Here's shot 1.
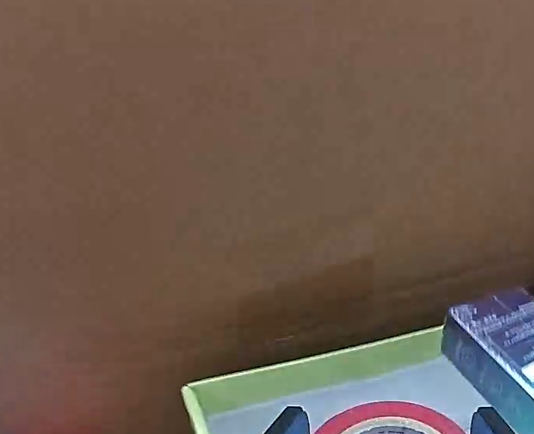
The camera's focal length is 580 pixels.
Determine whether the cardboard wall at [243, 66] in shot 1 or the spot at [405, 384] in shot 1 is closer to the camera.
the cardboard wall at [243, 66] in shot 1

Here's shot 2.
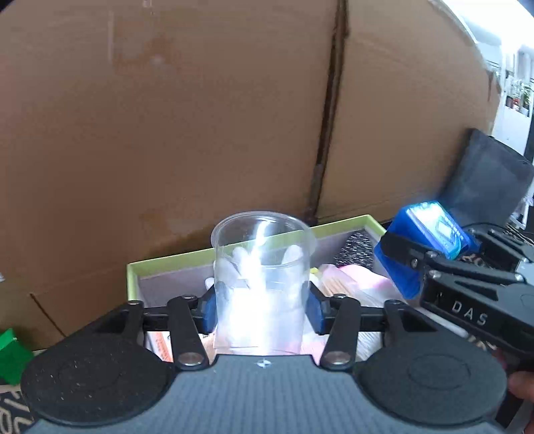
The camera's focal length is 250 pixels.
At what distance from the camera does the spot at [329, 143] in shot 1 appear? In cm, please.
approx. 23 centimeters

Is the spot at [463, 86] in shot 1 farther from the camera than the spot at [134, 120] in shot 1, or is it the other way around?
the spot at [463, 86] in shot 1

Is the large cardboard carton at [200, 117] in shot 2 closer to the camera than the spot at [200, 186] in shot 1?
yes

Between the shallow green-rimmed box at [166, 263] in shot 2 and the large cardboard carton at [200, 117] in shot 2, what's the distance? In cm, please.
approx. 13 centimeters

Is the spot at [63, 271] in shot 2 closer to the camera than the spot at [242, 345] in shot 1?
yes

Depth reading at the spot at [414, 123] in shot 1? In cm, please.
approx. 24 centimeters

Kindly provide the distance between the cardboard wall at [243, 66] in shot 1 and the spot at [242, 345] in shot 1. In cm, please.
approx. 13 centimeters

